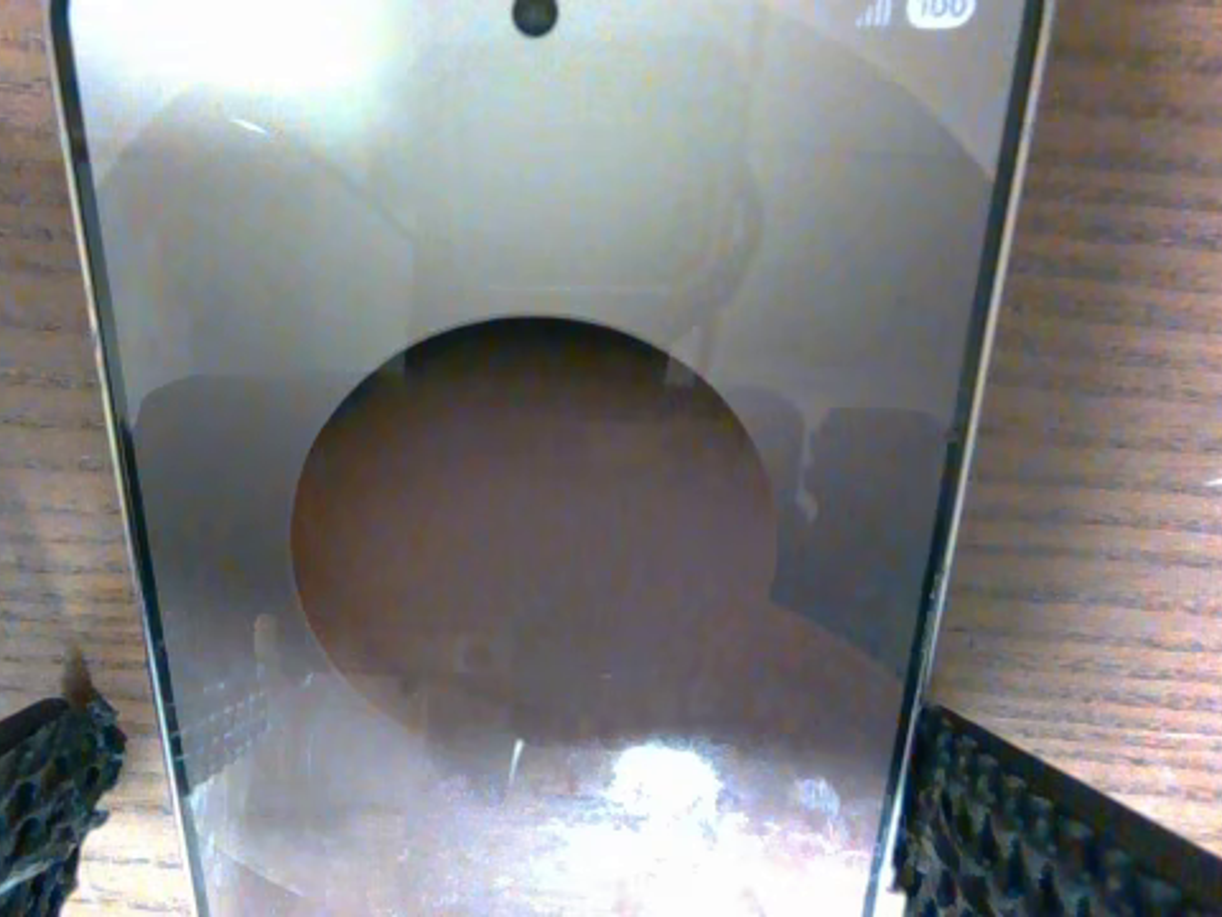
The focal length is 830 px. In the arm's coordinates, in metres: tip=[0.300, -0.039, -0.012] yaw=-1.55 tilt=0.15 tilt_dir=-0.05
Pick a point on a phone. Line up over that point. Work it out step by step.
Phone: pixel (543, 258)
Where the gripper would land: (487, 751)
Error right in the picture ≈ 0.004 m
Error up in the picture ≈ 0.056 m
Picture right, in the arm's axes = (cos(yaw), sin(yaw)) = (cos(-1.55), sin(-1.55)) = (0.021, -1.000)
Picture up, in the arm's axes = (-sin(yaw), cos(yaw)) = (1.000, 0.021)
Move = error right * picture right + error up * picture up = 0.004 * (0.021, -1.000) + 0.056 * (1.000, 0.021) = (0.056, -0.003) m
Goal = tip + move = (0.300, -0.039) + (0.056, -0.003) = (0.356, -0.042) m
Length of the move = sqrt(0.056^2 + (-0.003)^2) = 0.056 m
Already lined up (within 0.02 m)? 0.056 >= 0.02, so no
